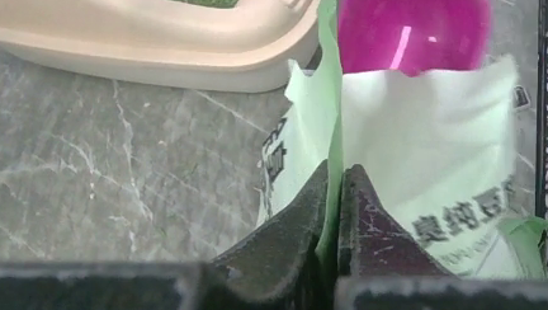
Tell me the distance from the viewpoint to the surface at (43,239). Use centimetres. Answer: 48.8 centimetres.
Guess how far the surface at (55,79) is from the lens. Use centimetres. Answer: 56.9 centimetres.
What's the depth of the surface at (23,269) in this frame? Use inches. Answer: 1.5 inches.
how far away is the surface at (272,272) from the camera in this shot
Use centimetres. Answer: 8.1 centimetres.
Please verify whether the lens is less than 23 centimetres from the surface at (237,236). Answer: Nope.
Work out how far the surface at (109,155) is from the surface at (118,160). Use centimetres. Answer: 1.1 centimetres.
